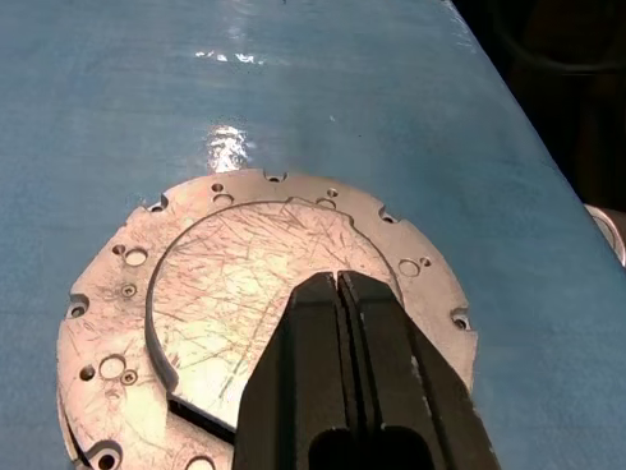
What distance is pixel <176, 77> from the camera at?
237 millimeters
Order pixel <107, 221> and pixel <288, 88> by distance to the camera: which is closest?
Pixel <107, 221>
Estimate the camera's range to pixel <116, 374>.
100 millimeters
